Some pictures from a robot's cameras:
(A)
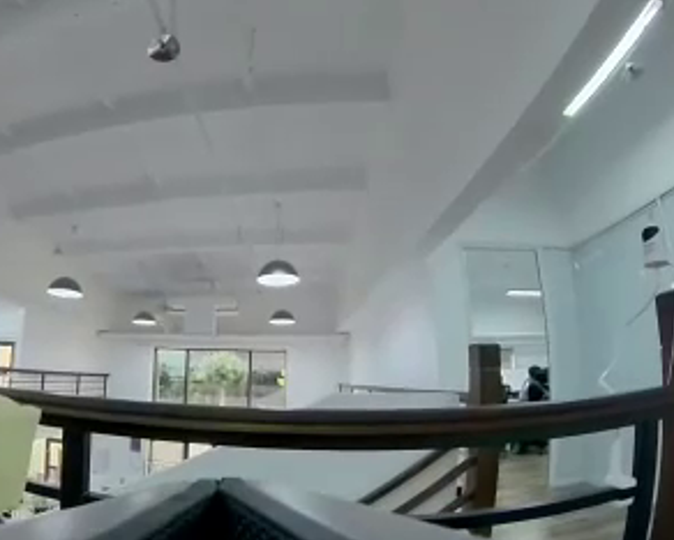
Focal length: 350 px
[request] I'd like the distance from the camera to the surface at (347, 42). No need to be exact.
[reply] 293 centimeters
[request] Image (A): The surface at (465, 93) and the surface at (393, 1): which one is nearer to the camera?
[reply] the surface at (465, 93)
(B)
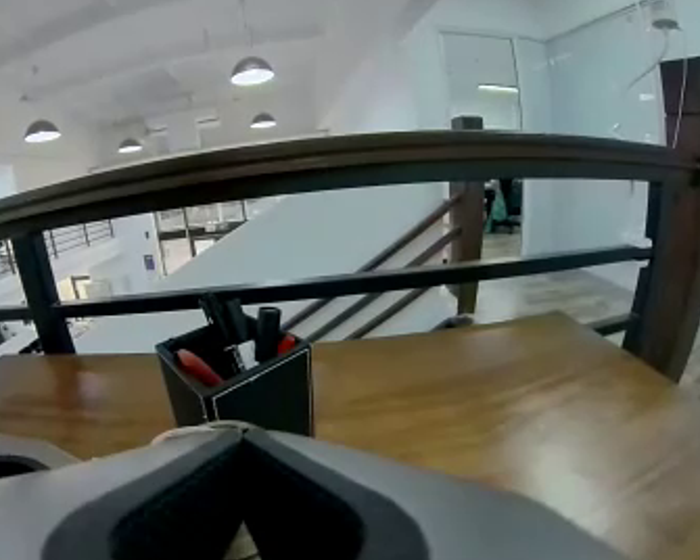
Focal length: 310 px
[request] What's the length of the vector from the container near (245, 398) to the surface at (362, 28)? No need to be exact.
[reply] 397 centimeters
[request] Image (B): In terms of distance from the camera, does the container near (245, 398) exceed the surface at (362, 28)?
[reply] no
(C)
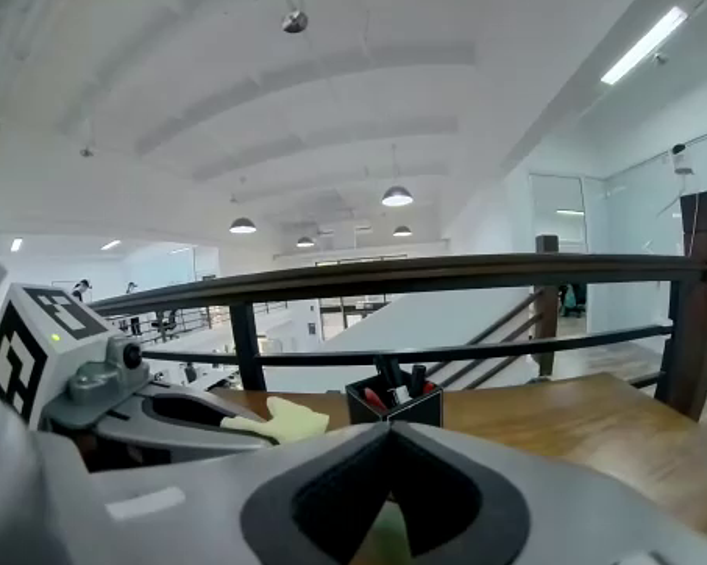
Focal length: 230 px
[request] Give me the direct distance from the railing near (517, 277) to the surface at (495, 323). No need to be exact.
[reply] 171 centimeters
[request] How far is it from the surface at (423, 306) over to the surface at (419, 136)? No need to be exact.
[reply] 345 centimeters
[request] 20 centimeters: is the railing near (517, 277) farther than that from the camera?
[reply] yes
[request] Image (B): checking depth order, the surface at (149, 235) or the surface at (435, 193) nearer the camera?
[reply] the surface at (435, 193)
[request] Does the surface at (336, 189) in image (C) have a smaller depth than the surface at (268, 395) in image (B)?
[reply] no
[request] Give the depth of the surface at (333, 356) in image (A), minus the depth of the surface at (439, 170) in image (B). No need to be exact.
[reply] 637 centimeters
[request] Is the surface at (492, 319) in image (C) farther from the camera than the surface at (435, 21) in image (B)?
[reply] no
